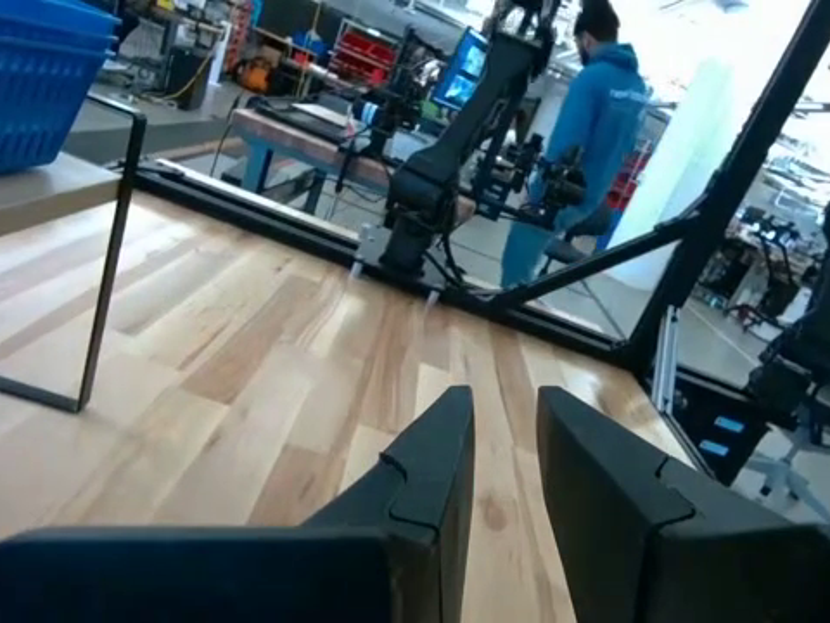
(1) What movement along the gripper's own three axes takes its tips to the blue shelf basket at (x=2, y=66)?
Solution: left: 0.171 m; up: 0.071 m; forward: 0.115 m
